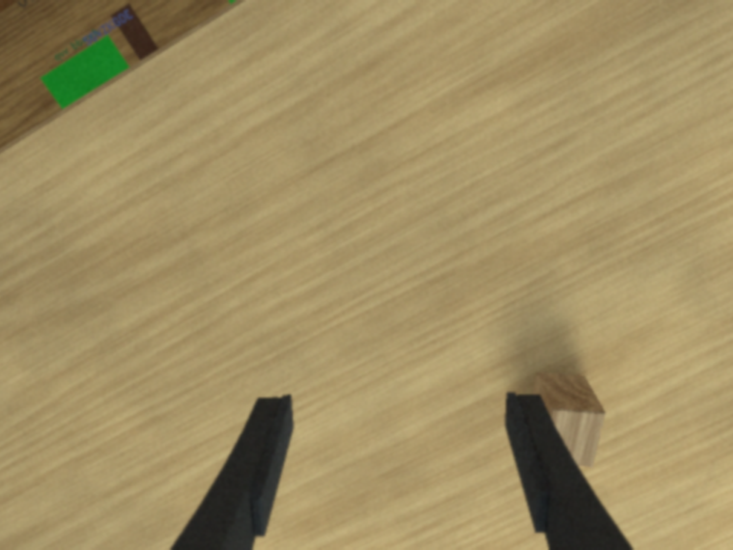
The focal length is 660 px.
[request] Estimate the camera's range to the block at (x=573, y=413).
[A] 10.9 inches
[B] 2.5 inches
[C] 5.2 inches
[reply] A
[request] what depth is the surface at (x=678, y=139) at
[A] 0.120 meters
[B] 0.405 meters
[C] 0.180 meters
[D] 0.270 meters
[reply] D
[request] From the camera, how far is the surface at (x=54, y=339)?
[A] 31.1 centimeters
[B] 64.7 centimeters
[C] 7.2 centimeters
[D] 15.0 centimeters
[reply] A
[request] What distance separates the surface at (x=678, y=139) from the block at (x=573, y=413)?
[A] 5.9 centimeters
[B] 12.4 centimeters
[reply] B
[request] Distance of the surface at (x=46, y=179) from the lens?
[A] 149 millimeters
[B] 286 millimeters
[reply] B
